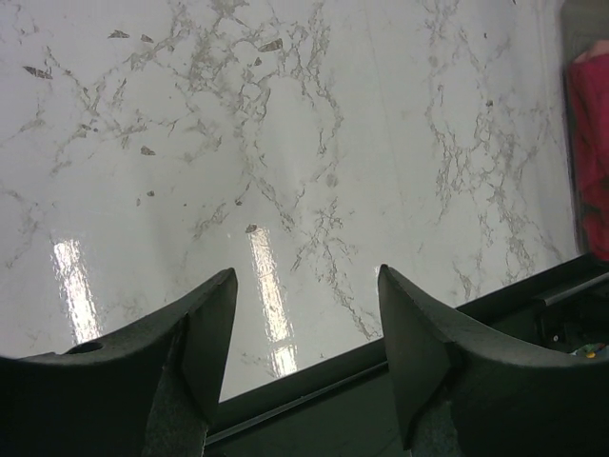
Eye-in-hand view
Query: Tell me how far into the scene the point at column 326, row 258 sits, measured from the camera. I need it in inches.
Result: 14.2 inches
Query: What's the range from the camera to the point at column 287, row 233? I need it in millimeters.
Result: 343 millimeters
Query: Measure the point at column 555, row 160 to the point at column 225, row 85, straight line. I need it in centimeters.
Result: 45.3 centimeters
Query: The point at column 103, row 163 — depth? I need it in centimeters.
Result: 28.1 centimeters
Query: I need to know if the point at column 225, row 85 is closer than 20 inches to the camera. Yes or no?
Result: yes
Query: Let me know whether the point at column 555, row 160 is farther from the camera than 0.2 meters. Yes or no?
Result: yes
